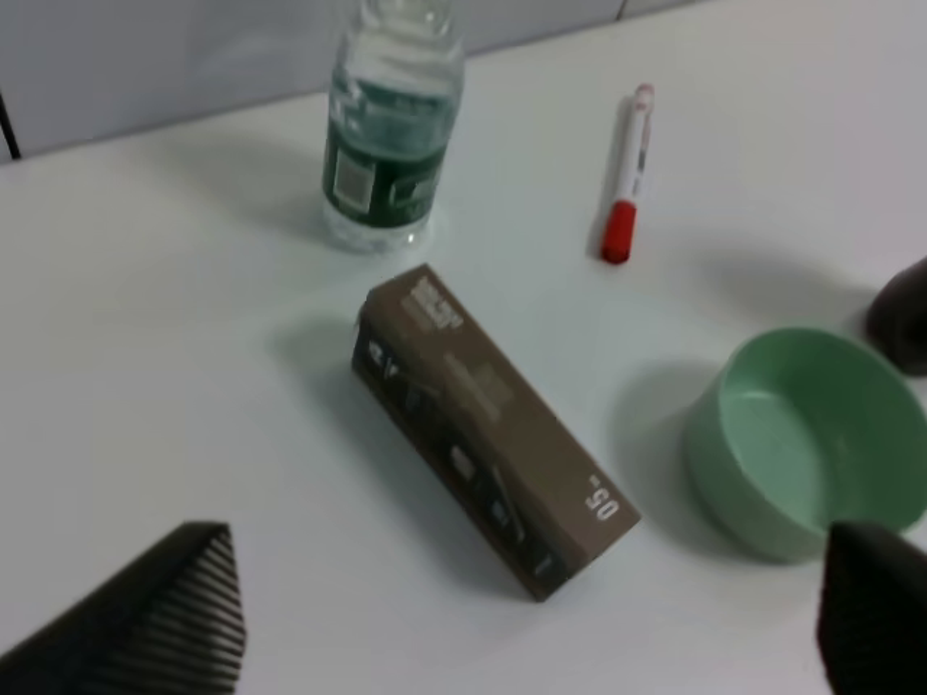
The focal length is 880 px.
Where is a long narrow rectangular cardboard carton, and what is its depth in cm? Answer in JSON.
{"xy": [493, 427], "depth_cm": 36.5}
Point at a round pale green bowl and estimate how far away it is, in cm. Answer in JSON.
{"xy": [755, 493], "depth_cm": 39.2}
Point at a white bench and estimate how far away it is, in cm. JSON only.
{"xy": [174, 364], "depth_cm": 39.7}
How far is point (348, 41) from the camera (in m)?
0.39
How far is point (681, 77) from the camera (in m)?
0.61
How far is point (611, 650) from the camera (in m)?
0.38
